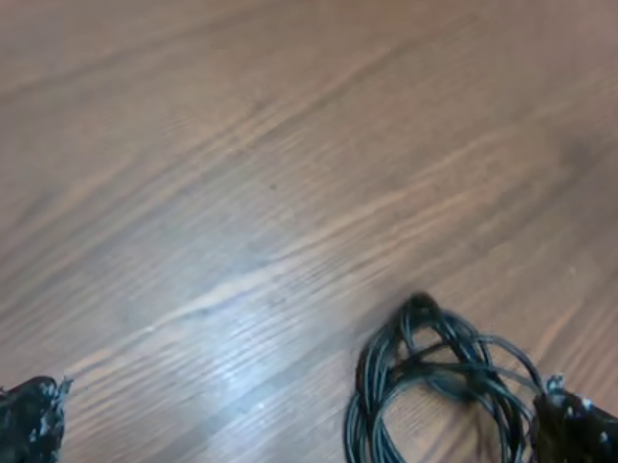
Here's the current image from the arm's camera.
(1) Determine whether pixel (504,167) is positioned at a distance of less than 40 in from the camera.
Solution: Yes
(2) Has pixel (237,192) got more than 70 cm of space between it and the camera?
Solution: No
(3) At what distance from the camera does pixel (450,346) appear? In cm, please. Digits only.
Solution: 34.6
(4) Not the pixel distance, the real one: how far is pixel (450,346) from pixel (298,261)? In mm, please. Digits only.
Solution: 125
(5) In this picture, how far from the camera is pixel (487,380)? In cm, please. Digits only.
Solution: 33.4
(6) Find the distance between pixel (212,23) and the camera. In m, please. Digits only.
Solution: 0.429
